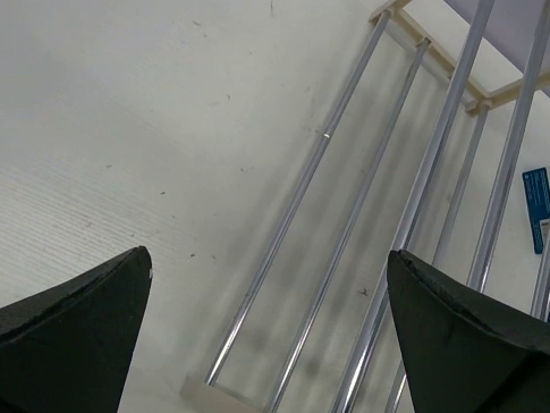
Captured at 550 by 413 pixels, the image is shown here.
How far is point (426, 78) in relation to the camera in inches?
21.23

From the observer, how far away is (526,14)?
56.2 cm

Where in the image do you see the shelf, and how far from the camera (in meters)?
(326, 136), 0.451 meters

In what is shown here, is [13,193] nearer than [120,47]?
Yes

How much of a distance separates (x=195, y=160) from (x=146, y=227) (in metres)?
0.072

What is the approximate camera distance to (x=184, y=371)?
1.147ft

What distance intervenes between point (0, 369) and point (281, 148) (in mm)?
368

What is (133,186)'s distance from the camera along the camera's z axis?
1.176 ft

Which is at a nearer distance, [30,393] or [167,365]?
[30,393]

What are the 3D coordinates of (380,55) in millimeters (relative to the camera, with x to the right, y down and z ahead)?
(122, -174, 509)

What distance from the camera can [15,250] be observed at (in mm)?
314

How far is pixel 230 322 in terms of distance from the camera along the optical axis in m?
0.374

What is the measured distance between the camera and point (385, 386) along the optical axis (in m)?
0.432

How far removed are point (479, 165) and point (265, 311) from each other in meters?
0.347

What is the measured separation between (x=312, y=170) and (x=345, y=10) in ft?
0.653

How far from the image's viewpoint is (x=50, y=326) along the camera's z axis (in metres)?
0.087

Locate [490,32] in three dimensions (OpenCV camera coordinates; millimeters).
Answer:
(298, -241, 605)

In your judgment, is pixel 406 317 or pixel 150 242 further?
pixel 150 242
